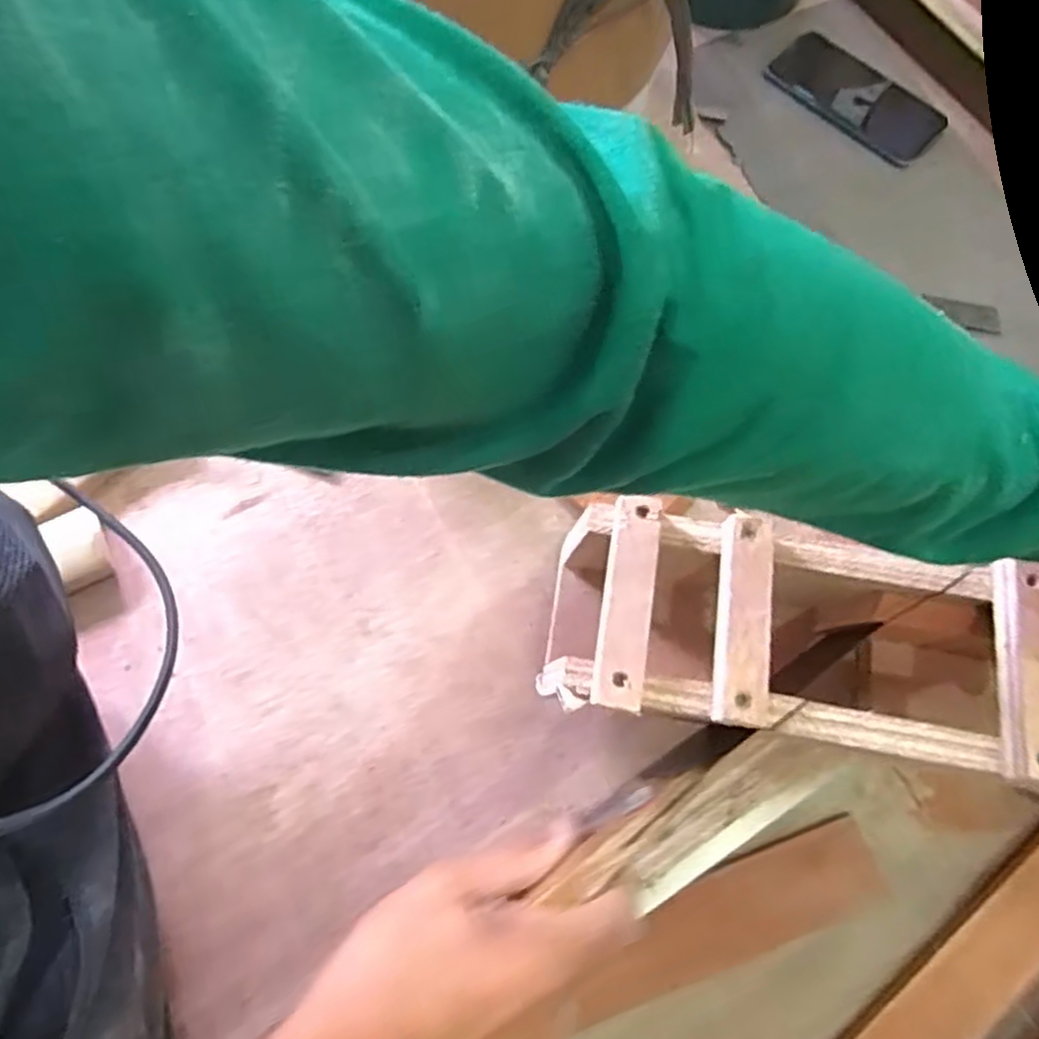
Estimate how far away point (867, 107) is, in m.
0.659
